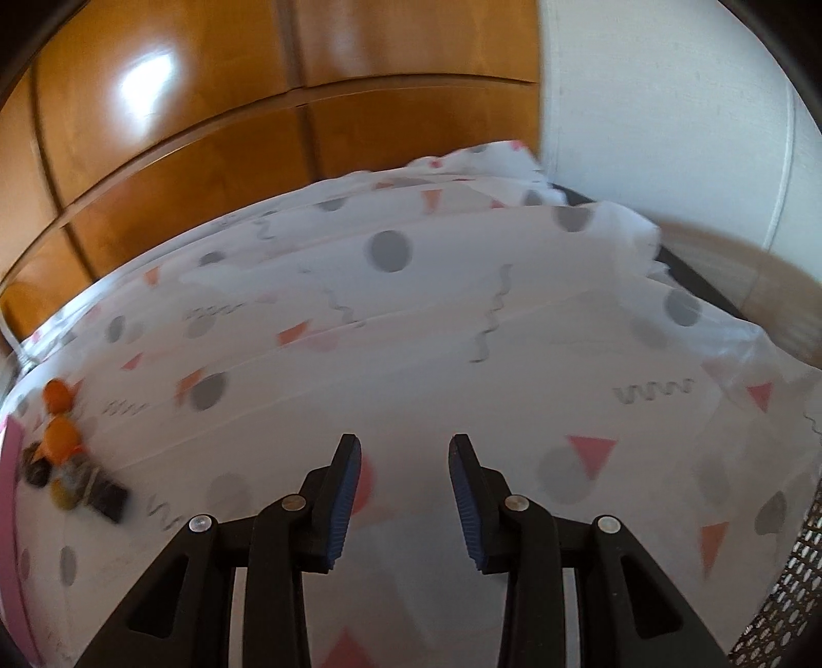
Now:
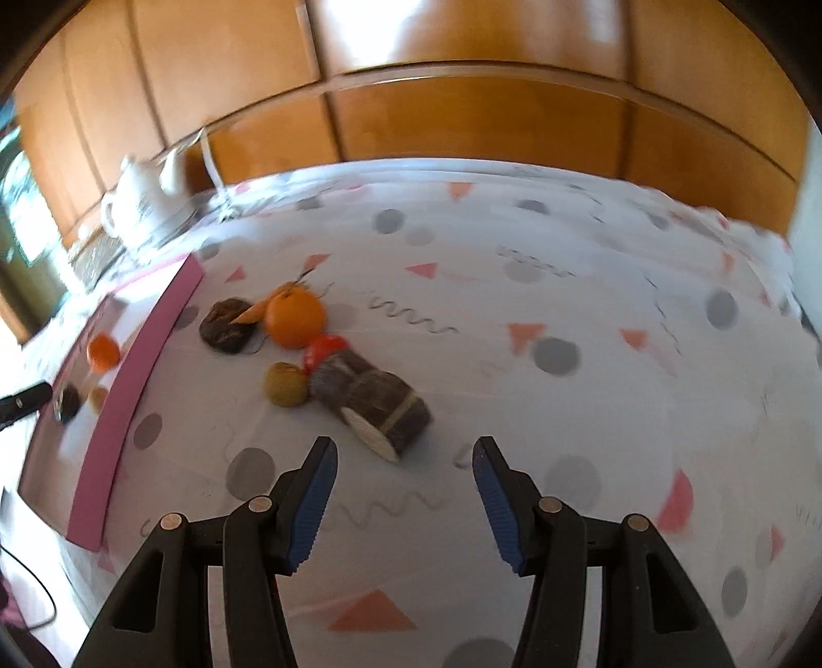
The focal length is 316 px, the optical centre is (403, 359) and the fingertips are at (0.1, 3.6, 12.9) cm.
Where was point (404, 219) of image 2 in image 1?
[124, 322]
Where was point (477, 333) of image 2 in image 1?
[159, 400]
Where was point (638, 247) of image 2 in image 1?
[312, 241]
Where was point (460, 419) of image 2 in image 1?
[146, 478]
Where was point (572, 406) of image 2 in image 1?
[217, 432]
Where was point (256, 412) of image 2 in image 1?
[60, 521]
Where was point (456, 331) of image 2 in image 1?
[147, 406]
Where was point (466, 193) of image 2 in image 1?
[158, 277]
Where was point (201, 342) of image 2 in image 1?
[29, 485]
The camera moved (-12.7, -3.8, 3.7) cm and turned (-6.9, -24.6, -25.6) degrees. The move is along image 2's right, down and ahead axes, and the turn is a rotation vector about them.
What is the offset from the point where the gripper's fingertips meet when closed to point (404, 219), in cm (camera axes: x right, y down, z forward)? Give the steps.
Match in image 1: (124, 322)
Lens distortion: too large to triangulate
Depth by eye ≈ 28.3 cm
Right of the camera ≈ 0.1 cm
Down from the camera ≈ -13.4 cm
Offset = (right, down, depth) − fingertips = (0.1, -13.4, 28.3) − (0.1, 3.6, 12.9) = (0.0, -17.0, 15.4) cm
Between the fingers? no
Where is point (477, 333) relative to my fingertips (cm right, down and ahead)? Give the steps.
Match in image 1: (159, 400)
Lens distortion: too large to triangulate
Depth by eye ≈ 19.4 cm
Right of the camera ≈ 4.7 cm
Down from the camera ≈ -1.6 cm
Offset = (right, down, depth) − fingertips = (4.7, -1.6, 19.4) − (0.1, 3.6, 12.9) = (4.6, -5.2, 6.5) cm
Between the fingers? no
